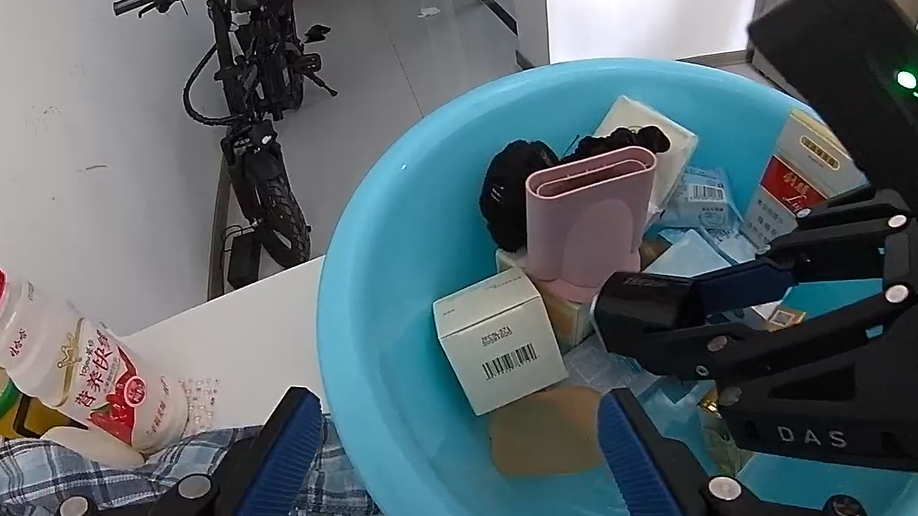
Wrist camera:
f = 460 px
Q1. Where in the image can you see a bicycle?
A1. (251, 103)

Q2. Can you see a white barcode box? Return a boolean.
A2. True

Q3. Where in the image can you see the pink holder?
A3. (585, 227)

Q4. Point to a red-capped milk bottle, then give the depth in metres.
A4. (79, 365), 0.195 metres

